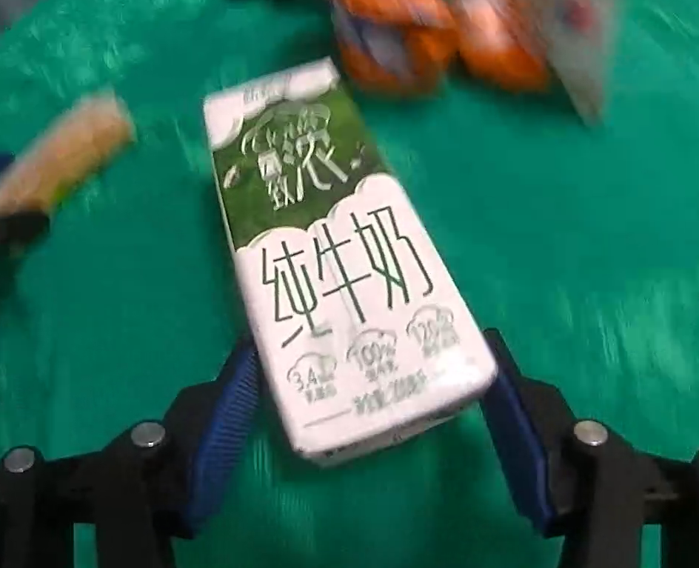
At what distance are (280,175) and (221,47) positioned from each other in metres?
0.158

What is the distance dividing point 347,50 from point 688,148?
170mm

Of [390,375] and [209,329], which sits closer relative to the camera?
[390,375]

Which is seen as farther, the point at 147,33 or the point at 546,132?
the point at 147,33

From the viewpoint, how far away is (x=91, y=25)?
269 mm

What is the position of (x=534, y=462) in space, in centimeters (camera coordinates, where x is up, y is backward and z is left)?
(-3.2, -7.1, -3.2)

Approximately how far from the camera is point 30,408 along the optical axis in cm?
14.7

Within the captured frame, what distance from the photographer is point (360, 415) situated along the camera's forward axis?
0.092m

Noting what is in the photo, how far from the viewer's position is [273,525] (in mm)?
126

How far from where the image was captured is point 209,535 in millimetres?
126

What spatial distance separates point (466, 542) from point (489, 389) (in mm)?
58

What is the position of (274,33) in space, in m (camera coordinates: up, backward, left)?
(0.138, -0.225, 0.043)

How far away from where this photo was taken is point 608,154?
16.9 cm

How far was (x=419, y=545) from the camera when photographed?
0.390ft

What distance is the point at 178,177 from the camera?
18.4 cm

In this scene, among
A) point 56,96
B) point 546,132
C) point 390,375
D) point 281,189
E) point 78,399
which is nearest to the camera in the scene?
point 390,375

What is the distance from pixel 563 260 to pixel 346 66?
0.427 ft

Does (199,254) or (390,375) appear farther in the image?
(199,254)

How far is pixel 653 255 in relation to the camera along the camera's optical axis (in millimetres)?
147

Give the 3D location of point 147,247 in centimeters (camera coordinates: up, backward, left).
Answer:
(1.3, -17.1, 8.1)

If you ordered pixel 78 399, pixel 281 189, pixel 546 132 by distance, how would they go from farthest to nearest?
1. pixel 546 132
2. pixel 78 399
3. pixel 281 189

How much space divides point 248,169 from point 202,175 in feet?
0.234

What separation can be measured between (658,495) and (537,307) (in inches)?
3.51
